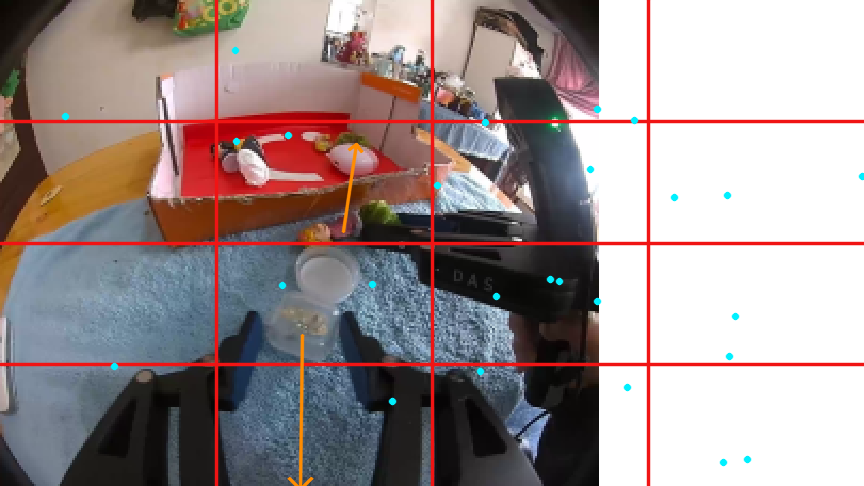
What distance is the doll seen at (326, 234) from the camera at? 0.153 metres
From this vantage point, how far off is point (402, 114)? 0.233 metres
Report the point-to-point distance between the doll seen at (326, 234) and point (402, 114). 0.220 metres
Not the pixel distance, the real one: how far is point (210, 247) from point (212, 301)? 0.044 metres
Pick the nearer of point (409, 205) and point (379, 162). point (409, 205)
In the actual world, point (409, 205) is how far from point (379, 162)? 0.078 metres
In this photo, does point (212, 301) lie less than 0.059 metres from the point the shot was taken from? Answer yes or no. no
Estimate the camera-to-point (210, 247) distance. 0.155 metres
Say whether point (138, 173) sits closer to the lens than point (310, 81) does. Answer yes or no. yes
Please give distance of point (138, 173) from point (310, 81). 0.267 metres
